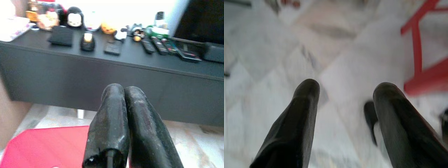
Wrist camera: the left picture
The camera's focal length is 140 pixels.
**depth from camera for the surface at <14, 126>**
Roughly 85.8 cm

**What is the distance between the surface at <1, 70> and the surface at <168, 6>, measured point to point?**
Roughly 93.9 cm

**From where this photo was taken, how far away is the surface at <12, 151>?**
Roughly 35.6 cm

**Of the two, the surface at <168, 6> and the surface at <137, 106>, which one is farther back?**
The surface at <168, 6>

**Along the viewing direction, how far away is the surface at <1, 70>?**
Roughly 59.3 cm

